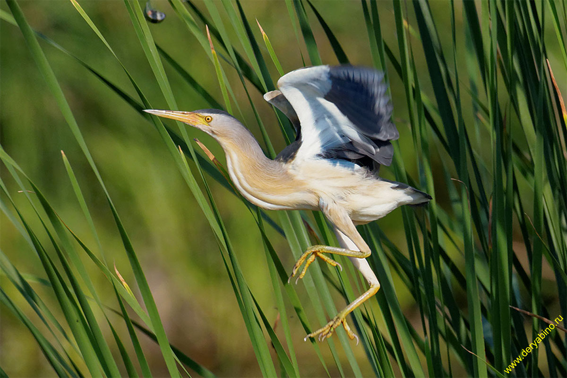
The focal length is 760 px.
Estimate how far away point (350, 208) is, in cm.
61.4
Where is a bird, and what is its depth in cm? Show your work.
Position in the image: (320, 162)
Edges: (281, 79), (379, 287)
Apparent size = sqrt((379 - 281)^2 + (287 - 79)^2) = 230 px
True size ≈ 18.5 cm
Depth = focal length * true size / apparent size = 760 * 18.5 / 230 = 61.1 cm
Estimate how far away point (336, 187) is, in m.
0.61
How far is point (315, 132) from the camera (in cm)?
61.2
